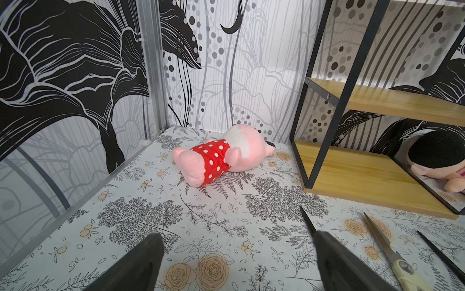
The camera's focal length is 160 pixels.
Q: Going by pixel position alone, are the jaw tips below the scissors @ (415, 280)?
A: no
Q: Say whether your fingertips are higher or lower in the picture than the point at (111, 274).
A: higher
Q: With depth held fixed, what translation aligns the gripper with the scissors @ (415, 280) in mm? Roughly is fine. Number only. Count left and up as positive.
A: (-242, -160)
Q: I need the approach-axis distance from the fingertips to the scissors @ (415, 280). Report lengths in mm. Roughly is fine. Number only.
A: 56
